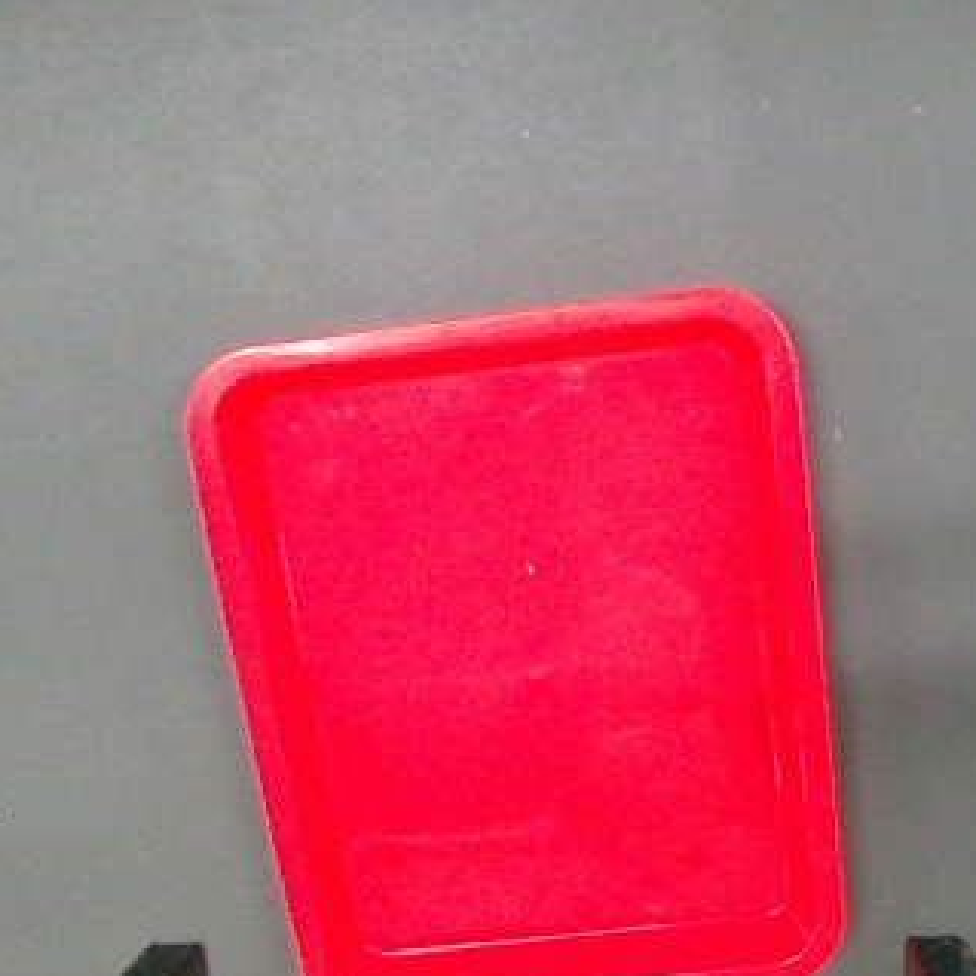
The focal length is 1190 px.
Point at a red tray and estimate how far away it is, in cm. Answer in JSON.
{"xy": [515, 564], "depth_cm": 54.8}
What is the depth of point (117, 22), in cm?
49.7
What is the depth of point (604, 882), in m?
0.588
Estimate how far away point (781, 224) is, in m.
0.515
